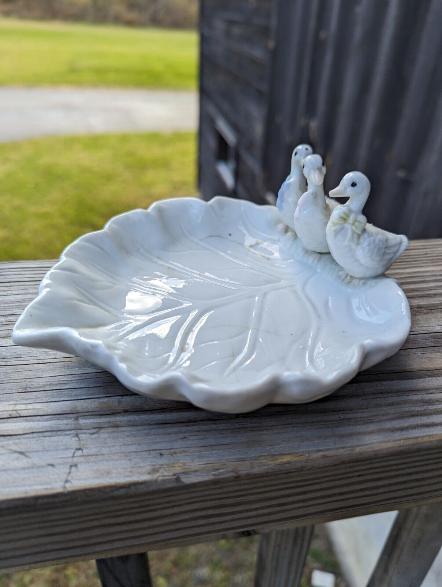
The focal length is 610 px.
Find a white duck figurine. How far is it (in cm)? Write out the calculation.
Position in the image: (358, 233)
Edge pixels: (342, 178), (375, 276)
Size in the image = sqrt((375 - 342)^2 + (276 - 178)^2) = 103 px
True size: about 5.2 cm
Distance = focal length * true size / size in the image = 610 * 5.2 / 103 = 30.8 cm
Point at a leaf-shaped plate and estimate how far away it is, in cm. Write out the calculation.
Position in the image: (213, 308)
Edge pixels: (39, 290), (409, 325)
Size in the image = sqrt((409 - 39)^2 + (325 - 290)^2) = 372 px
True size: about 18.2 cm
Distance = focal length * true size / size in the image = 610 * 18.2 / 372 = 29.8 cm
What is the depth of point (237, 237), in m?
0.36
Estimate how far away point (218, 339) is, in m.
0.28
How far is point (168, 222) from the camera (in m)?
0.36
